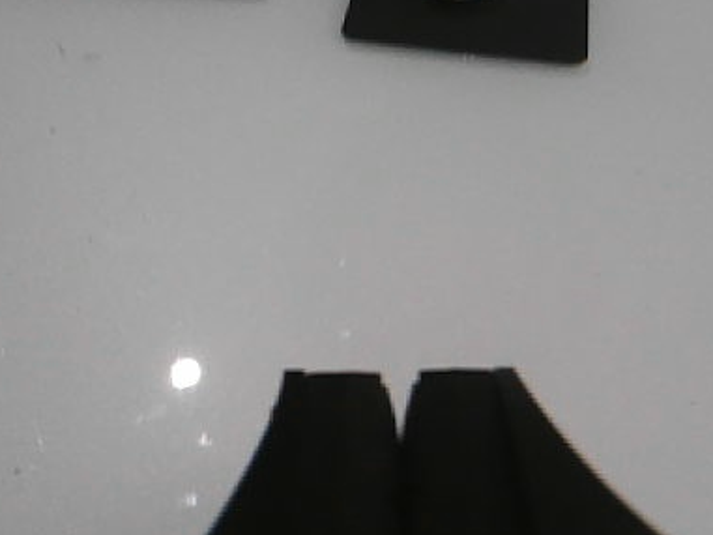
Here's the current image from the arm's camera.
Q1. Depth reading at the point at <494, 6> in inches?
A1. 24.7

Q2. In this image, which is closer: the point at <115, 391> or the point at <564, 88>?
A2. point at <115, 391>

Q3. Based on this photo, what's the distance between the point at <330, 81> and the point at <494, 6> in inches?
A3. 5.4

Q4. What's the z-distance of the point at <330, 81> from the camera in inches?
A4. 22.8

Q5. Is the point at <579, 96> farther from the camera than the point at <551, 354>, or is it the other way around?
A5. point at <579, 96>

